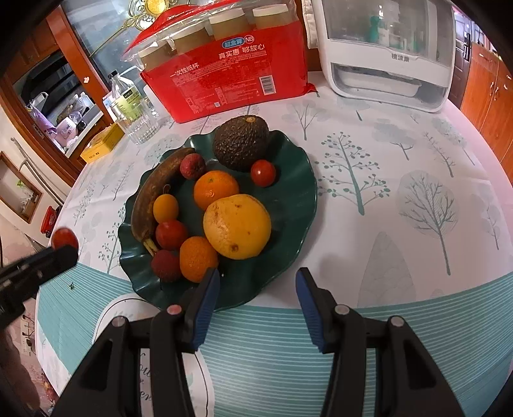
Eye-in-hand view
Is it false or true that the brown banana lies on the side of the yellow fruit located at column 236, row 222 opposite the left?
false
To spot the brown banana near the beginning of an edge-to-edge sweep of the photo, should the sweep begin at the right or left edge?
left
